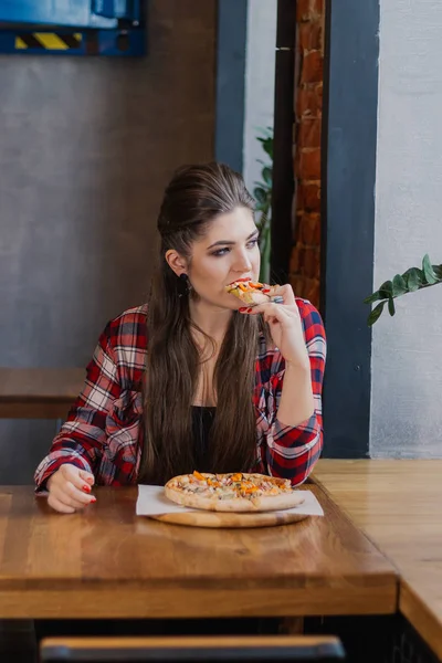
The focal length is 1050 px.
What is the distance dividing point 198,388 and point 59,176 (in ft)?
10.2

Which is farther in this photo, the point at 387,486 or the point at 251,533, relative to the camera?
the point at 387,486

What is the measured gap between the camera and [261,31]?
18.4ft

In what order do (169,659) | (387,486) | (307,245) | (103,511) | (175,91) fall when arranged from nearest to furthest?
(169,659) < (103,511) < (387,486) < (307,245) < (175,91)

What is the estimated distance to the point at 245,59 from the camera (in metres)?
4.65

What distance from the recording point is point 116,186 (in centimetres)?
527

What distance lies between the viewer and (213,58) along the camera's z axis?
17.1 feet

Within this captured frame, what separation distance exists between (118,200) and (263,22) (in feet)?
4.23

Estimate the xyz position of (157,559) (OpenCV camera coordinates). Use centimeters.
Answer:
(-10, 36, 167)

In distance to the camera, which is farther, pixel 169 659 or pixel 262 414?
pixel 262 414

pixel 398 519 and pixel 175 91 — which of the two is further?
pixel 175 91

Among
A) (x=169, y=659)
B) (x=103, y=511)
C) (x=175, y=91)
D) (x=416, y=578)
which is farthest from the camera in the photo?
(x=175, y=91)

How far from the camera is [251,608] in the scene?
1604 mm

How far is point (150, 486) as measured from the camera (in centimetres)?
215

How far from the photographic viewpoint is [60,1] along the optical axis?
501 cm

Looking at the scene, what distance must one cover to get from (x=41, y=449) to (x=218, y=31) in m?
2.30

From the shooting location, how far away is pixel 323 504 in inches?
82.0

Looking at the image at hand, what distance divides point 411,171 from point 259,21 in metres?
3.16

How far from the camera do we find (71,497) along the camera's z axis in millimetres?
2000

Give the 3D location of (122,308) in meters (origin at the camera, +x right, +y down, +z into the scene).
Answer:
(-0.51, -0.12, 5.38)

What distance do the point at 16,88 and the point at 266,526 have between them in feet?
12.5

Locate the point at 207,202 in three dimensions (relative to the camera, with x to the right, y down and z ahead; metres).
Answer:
(-0.03, -0.29, 2.32)

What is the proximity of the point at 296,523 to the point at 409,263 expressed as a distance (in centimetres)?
102
